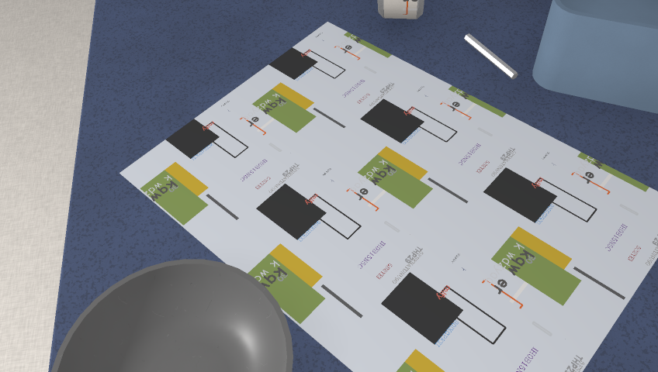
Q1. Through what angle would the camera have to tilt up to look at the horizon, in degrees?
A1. Roughly 52°.

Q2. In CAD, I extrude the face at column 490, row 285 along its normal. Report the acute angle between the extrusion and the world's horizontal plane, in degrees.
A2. Roughly 90°.

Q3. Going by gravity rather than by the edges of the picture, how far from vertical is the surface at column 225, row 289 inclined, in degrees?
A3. Roughly 34°.

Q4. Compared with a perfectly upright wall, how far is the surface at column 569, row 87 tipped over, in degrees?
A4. Roughly 0°.

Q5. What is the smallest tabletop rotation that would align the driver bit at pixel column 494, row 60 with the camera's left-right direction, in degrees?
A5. Roughly 60°.

